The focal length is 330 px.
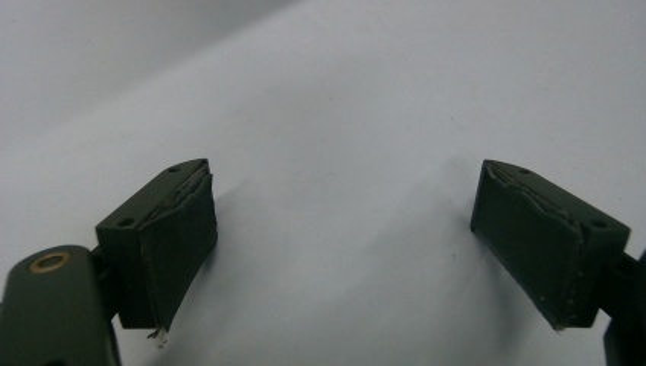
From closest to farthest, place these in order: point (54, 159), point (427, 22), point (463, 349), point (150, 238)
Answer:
point (150, 238) → point (463, 349) → point (54, 159) → point (427, 22)

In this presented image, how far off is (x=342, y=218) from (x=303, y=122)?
0.039 metres

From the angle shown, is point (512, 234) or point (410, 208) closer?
point (512, 234)

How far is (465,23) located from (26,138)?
17.7 cm

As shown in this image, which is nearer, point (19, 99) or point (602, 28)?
point (19, 99)

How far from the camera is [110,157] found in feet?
0.368

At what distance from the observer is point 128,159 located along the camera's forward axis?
11.2cm

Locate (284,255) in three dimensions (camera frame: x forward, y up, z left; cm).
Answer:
(9.9, -2.1, 1.2)

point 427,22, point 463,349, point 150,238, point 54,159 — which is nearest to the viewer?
point 150,238

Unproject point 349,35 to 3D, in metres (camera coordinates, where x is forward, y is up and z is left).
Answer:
(0.139, 0.062, -0.011)

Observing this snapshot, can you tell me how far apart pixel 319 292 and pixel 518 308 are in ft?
0.187

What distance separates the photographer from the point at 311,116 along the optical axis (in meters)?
0.121

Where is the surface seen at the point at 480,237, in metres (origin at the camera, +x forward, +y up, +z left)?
(0.098, -0.016, -0.047)

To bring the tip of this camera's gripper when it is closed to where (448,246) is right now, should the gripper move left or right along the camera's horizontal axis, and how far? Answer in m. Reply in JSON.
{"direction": "right", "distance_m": 0.028}

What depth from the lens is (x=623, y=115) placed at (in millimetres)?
124

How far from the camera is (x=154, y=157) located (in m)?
0.112

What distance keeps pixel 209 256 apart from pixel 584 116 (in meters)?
0.142

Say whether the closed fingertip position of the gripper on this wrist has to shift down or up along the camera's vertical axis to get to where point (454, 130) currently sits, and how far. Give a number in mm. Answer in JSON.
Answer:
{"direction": "up", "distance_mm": 21}

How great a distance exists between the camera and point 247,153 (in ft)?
0.373

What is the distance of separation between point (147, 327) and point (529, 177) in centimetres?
8.8

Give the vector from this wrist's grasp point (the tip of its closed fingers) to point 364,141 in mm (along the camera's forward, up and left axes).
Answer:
(5, 17, -5)

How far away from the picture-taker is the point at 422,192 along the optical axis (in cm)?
10.8

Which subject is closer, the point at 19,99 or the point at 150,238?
the point at 150,238

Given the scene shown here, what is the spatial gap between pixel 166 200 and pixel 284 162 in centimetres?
4.8

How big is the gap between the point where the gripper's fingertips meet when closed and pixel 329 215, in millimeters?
13

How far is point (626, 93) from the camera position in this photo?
12.8cm

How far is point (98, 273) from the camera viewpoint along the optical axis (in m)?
0.063
